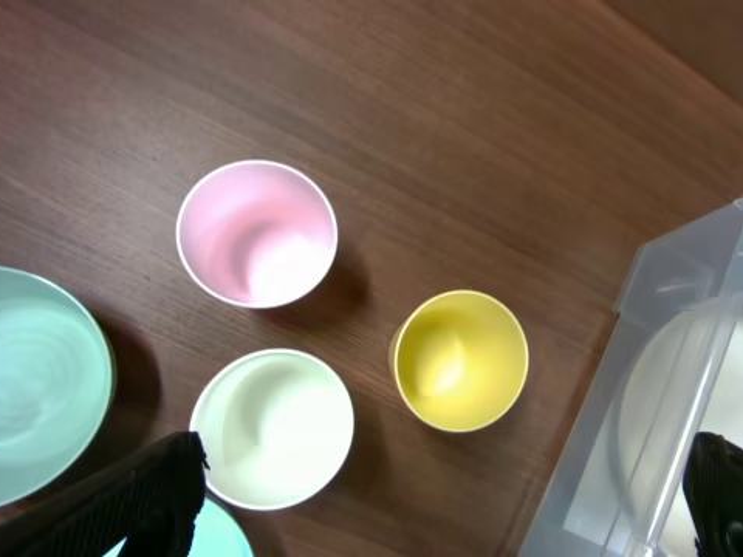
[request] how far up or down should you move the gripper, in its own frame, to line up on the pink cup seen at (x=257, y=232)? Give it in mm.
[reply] 45 down
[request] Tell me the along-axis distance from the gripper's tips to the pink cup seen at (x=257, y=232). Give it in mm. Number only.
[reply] 239
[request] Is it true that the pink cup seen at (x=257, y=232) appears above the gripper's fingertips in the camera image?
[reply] yes
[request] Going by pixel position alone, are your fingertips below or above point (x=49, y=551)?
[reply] above
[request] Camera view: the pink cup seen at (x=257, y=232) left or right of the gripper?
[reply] left
